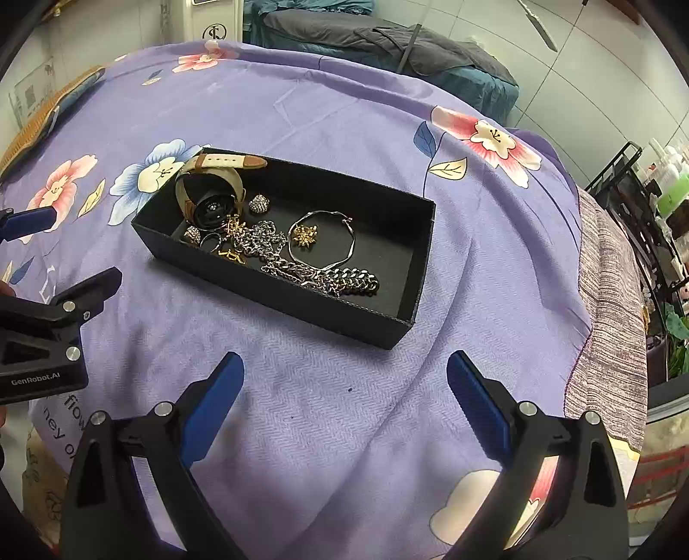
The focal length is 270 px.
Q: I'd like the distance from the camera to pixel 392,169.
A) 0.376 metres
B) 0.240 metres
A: B) 0.240 metres
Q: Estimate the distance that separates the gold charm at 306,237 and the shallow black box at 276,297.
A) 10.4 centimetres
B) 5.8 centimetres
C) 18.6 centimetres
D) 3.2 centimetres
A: B) 5.8 centimetres
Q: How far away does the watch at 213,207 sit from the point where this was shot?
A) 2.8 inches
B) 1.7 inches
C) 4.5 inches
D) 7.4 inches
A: D) 7.4 inches
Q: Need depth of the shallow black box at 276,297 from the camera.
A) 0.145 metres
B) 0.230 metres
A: A) 0.145 metres
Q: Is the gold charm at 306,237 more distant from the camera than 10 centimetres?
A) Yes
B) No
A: A) Yes
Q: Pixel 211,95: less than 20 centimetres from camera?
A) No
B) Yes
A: A) No
